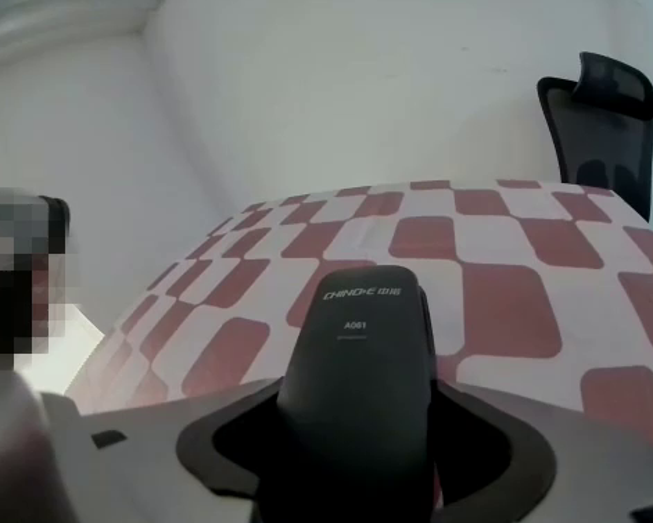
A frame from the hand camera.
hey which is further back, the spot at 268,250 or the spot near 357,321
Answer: the spot at 268,250
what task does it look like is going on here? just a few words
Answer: unclear from this view
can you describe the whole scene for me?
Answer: a surface covered in a wavy red and white checkered pattern fills the middle of the view, with plain pale walls behind it. a black device marked a081 sticks up in the foreground, and a black mesh chair with a headrest is at the right. someone is partly visible at the left edge, with their face pixelated.
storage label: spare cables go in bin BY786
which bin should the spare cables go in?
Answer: the spare cables go in bin BY786.
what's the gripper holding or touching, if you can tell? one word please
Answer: unclear
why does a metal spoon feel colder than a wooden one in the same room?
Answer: metal conducts heat away from your hand faster than wood does, so it feels colder.
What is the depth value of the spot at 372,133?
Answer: roughly 77.0 cm
